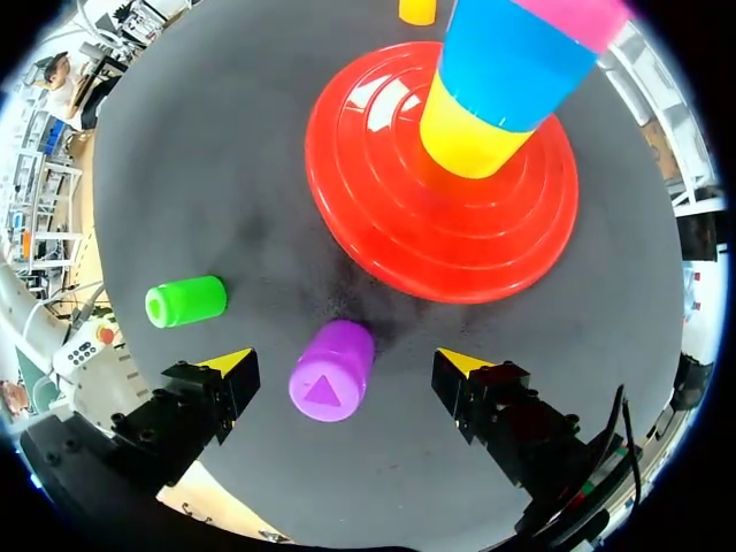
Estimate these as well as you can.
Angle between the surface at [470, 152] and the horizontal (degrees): 86
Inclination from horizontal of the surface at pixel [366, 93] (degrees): 1
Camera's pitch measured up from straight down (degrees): 6
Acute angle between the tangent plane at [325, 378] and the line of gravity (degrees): 87
